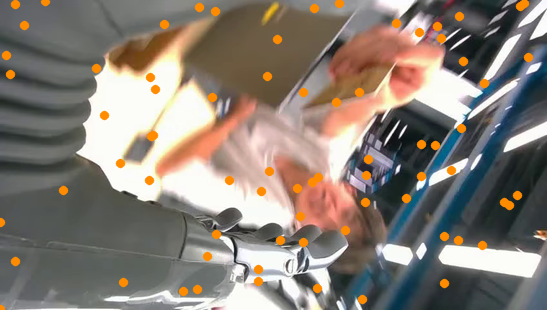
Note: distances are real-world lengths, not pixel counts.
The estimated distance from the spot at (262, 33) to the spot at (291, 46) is 6.1 centimetres.
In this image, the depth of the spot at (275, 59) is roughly 41.0 centimetres.
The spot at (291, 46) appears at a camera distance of 40.9 centimetres.
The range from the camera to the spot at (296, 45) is 40.7 centimetres.
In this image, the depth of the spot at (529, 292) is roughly 182.2 centimetres.
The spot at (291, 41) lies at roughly 41.2 centimetres from the camera.
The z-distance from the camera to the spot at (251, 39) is 44.0 centimetres.
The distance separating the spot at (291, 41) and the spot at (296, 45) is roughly 1.3 centimetres.
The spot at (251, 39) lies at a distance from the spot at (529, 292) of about 246.1 centimetres.
